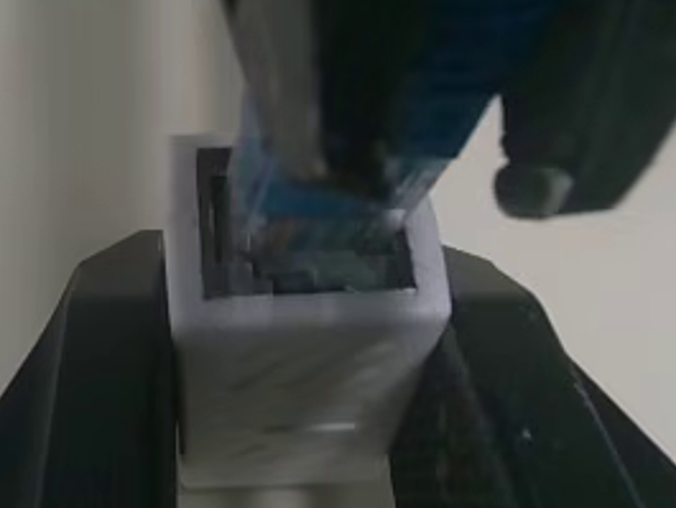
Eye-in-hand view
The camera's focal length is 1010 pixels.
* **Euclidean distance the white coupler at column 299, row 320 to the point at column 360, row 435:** 20 mm
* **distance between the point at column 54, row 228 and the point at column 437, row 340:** 51 mm
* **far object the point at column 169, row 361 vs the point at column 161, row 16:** the point at column 161, row 16
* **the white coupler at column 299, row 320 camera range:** 74 mm
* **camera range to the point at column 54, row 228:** 110 mm
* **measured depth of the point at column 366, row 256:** 77 mm
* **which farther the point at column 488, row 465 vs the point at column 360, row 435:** the point at column 360, row 435
